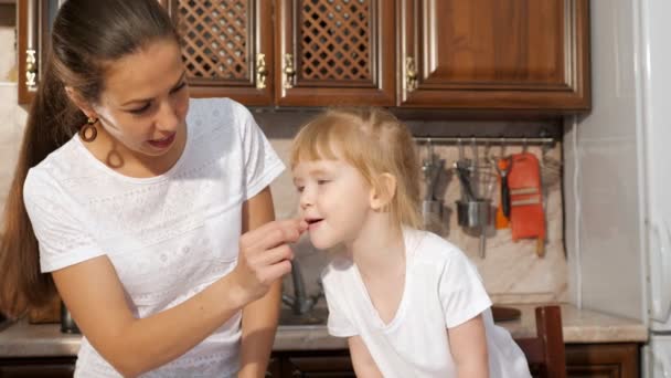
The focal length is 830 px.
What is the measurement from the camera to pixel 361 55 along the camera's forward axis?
2.51 m

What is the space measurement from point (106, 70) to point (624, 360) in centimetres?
171

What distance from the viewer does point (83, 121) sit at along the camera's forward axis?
4.64 feet

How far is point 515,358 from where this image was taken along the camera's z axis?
1.57 metres

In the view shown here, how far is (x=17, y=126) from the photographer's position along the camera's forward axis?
2725 millimetres

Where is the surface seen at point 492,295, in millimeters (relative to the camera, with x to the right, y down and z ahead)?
(542, 367, 2863)

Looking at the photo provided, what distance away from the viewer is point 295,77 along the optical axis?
246 cm

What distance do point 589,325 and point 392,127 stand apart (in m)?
1.13

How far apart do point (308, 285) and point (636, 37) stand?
1.29 meters

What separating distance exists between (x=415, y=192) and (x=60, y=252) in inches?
24.1

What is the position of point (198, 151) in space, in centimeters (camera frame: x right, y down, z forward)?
(-23, -6, 137)

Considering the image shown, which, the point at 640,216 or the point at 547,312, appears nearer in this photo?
the point at 547,312

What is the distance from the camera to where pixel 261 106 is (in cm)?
249

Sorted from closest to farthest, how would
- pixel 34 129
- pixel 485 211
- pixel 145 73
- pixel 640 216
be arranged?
pixel 145 73 < pixel 34 129 < pixel 640 216 < pixel 485 211

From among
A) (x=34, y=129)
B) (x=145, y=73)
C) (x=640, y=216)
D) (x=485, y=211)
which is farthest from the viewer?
(x=485, y=211)

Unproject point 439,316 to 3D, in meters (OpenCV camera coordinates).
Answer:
(0.17, 0.21, 1.38)

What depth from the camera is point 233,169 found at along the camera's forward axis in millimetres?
1373

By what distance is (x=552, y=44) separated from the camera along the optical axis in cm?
258

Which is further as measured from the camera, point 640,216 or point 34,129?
point 640,216

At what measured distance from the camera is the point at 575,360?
2.26 metres

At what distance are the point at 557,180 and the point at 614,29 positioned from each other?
629 mm

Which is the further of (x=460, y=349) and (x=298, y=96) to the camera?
(x=298, y=96)

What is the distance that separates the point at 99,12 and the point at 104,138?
25 centimetres
